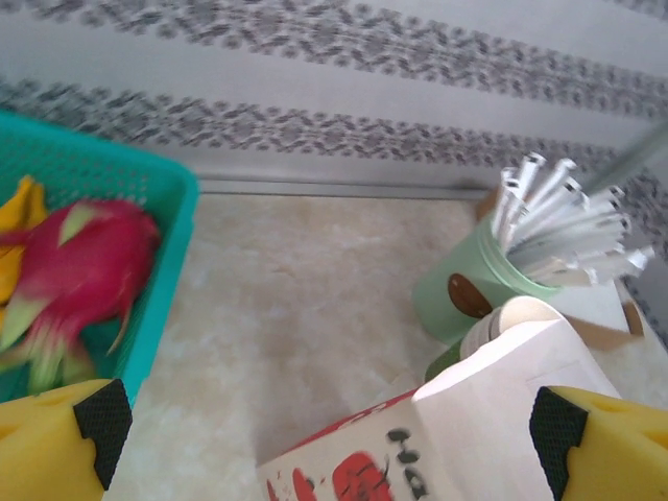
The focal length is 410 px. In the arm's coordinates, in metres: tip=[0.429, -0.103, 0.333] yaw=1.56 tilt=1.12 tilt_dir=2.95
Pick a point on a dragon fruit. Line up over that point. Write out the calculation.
Dragon fruit: at (84, 261)
Spot straight below the gripper: below the image
Error right in the image ≈ -0.121 m
Error up in the image ≈ 0.151 m
Image right, in the arm's axes = (cos(yaw), sin(yaw)) = (cos(1.56), sin(1.56)) = (0.011, 1.000)
Image up, in the arm's axes = (-sin(yaw), cos(yaw)) = (-1.000, 0.011)
Move = error right × image right + error up × image up = -0.121 × (0.011, 1.000) + 0.151 × (-1.000, 0.011) = (-0.152, -0.119) m
Goal = tip + move = (0.429, -0.103) + (-0.152, -0.119) = (0.277, -0.222) m
Length of the move = √((-0.152)² + (-0.119)²) = 0.193 m
Lined up already (within 0.02 m)? 0.193 ≥ 0.02, so no
